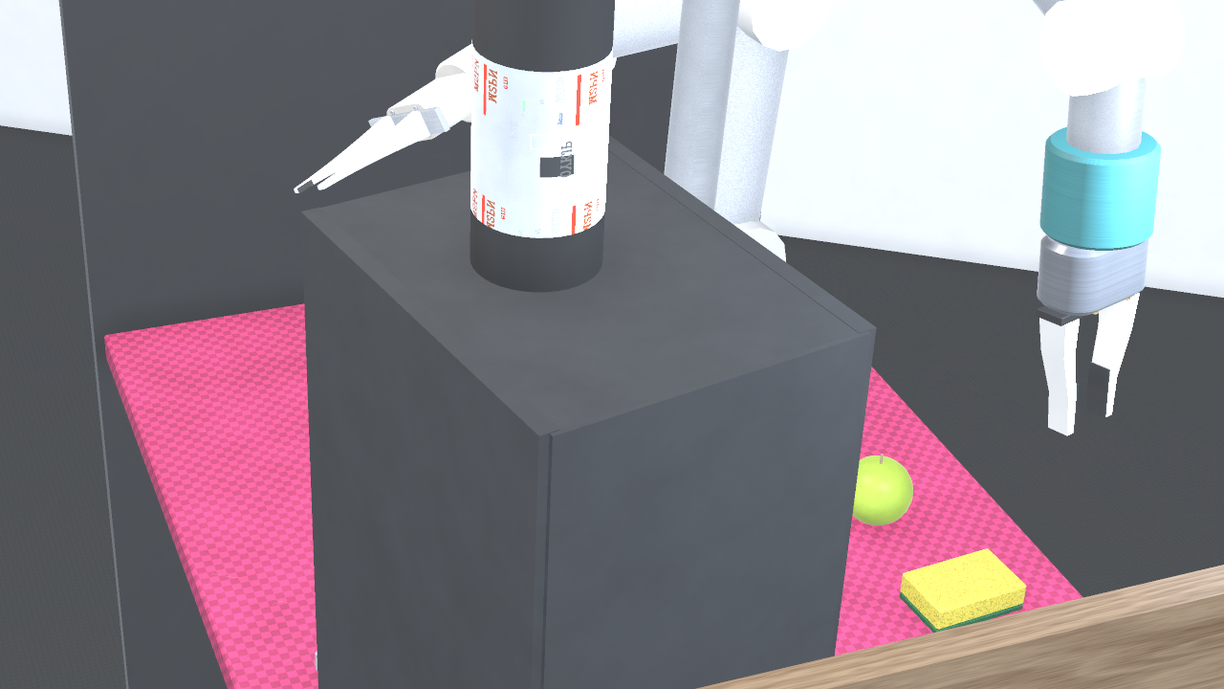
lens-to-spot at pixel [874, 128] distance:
4.30 m
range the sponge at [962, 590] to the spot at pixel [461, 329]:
0.72 m
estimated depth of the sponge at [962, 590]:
1.88 m
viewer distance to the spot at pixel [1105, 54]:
1.34 m
